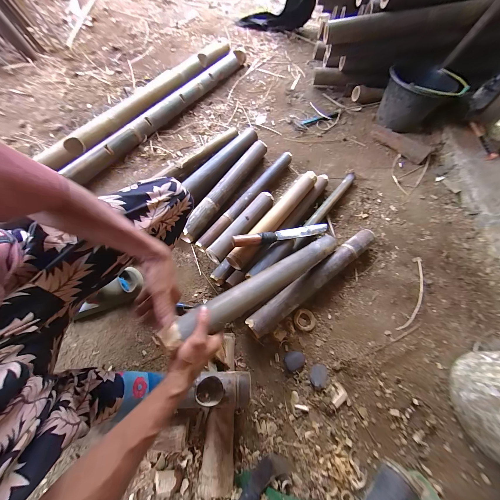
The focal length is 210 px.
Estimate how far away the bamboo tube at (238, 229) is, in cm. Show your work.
Edges: (272, 195), (210, 259)
Actual size: about 31.7 cm
Size in the image = sqrt((272 - 210)^2 + (259 - 195)^2) = 89 px
Distance = focal length * actual size / size in the image = 210 * 31.7 / 89 = 74.8 cm
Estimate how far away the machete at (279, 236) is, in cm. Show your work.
Edges: (232, 243), (327, 229)
Actual size: about 31.1 cm
Size in the image = sqrt((327 - 232)^2 + (243 - 229)^2) = 96 px
Distance = focal length * actual size / size in the image = 210 * 31.1 / 96 = 68.0 cm
